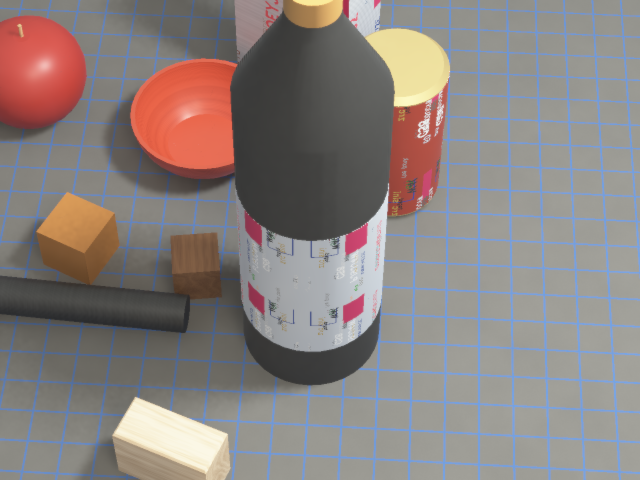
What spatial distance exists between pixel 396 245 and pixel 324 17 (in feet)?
1.037

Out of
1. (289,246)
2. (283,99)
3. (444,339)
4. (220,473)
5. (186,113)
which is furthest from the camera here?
(186,113)

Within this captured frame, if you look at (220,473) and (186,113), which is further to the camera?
(186,113)

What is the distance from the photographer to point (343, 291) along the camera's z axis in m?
0.964

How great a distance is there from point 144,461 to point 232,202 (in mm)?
221

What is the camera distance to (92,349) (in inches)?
41.59

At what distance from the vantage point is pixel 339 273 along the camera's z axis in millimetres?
947

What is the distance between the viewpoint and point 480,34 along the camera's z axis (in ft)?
4.004

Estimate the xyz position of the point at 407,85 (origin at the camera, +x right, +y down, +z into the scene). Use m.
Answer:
(0.055, -0.096, 1.028)

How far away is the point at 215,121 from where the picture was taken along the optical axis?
1164mm

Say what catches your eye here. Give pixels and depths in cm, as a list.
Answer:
- bowl (187, 118): 116.5 cm
- cube (196, 265): 105.8 cm

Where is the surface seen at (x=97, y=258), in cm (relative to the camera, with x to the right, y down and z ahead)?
(-14.6, 1.2, 107.9)

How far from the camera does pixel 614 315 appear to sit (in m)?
1.074

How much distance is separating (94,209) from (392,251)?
7.86 inches

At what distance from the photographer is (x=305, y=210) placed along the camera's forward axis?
0.894 metres

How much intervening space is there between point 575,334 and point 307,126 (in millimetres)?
302

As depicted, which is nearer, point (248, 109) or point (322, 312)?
point (248, 109)

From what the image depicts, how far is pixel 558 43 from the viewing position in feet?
3.989
